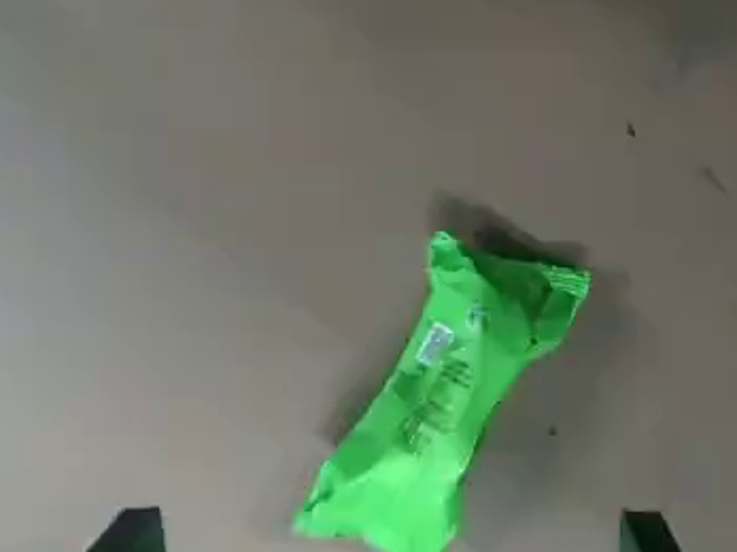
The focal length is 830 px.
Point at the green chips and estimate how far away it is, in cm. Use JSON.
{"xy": [440, 402], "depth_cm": 28.7}
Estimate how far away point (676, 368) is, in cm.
32.7
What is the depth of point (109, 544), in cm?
12.4
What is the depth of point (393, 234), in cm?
33.3
